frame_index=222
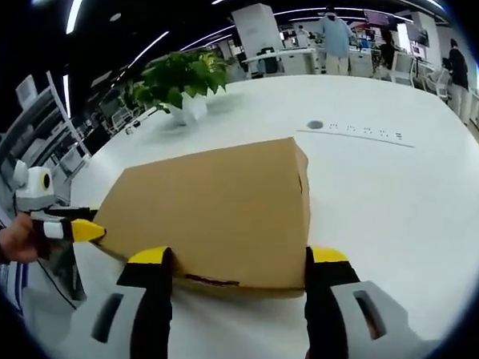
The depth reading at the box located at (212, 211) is 13 cm.
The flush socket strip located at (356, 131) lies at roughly 29 cm from the camera.
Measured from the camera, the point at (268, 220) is 11 cm away.
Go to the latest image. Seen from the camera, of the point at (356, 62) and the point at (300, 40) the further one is the point at (300, 40).
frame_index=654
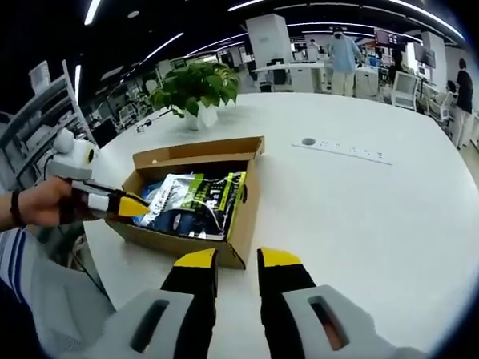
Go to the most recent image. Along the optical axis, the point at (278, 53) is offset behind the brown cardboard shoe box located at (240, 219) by 369 cm.
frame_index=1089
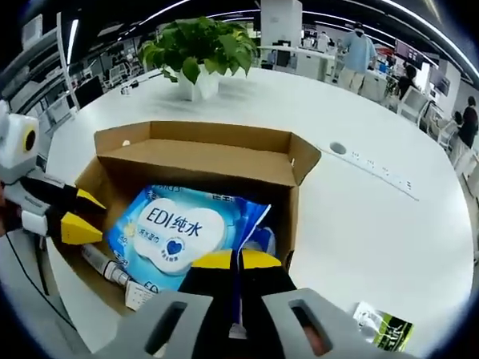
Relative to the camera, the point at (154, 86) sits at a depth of 74 cm.
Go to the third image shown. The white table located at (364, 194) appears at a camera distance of 24 cm.
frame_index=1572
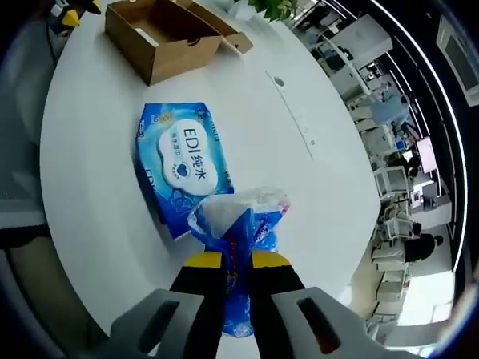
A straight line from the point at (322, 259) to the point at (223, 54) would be 59 cm long.
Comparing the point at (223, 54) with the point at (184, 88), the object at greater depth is the point at (223, 54).
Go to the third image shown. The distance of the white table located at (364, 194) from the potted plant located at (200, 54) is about 51 cm.
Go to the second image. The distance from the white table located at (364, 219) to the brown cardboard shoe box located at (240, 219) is 22 cm.
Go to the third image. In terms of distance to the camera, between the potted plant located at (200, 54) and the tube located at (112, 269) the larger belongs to the potted plant.
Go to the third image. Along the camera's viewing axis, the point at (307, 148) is 17 cm out.
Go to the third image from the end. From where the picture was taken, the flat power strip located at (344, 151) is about 38 cm away.
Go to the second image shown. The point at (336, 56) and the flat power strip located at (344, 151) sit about 232 cm from each other.
